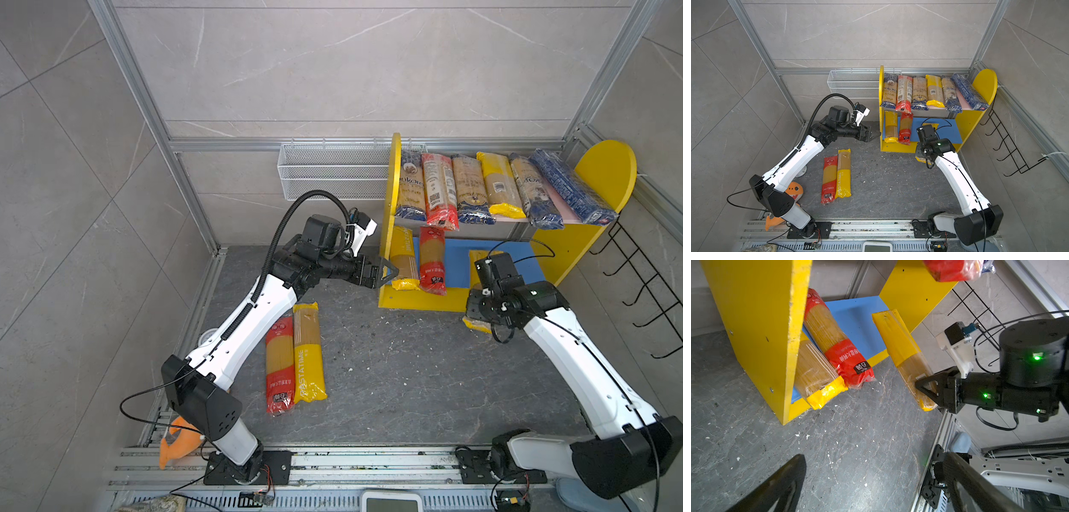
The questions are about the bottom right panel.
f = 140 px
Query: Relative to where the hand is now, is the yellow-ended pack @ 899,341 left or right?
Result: That's right.
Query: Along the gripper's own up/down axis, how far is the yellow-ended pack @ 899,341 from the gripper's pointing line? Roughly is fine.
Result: Offset is 11 millimetres up.
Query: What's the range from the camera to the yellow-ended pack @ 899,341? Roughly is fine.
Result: I'd estimate 355 millimetres.
